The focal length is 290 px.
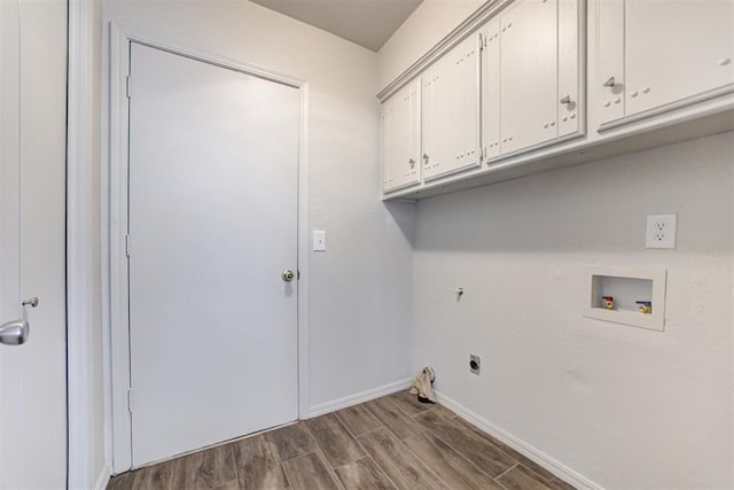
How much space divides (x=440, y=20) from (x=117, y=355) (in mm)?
2398

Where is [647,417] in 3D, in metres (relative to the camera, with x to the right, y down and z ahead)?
(1.09, 0.67, 1.13)

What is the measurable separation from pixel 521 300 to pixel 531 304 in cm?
6

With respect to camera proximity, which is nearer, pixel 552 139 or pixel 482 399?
pixel 552 139

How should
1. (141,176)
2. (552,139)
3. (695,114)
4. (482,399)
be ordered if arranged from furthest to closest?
1. (482,399)
2. (141,176)
3. (552,139)
4. (695,114)

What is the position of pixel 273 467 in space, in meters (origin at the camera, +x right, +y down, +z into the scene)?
(-0.47, 1.11, 1.46)

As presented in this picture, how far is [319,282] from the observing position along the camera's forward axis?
193 cm

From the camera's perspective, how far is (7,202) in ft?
2.48

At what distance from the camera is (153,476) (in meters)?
1.40

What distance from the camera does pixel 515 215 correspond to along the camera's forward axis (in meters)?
1.61

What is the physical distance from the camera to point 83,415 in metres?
1.16

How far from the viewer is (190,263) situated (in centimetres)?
157

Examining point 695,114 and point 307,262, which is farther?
point 307,262

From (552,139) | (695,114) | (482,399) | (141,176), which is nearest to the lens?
(695,114)

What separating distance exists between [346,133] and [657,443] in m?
2.18

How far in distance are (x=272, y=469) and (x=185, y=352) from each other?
2.44 feet

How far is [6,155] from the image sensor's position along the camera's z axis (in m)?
0.75

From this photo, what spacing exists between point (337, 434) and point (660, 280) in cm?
173

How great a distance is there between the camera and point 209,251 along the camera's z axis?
1.61 metres

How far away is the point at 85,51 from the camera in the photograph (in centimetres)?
119

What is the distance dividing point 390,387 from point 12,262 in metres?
2.08

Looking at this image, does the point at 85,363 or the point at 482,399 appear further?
the point at 482,399

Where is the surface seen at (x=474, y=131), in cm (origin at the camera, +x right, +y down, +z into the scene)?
(53, -57, 145)
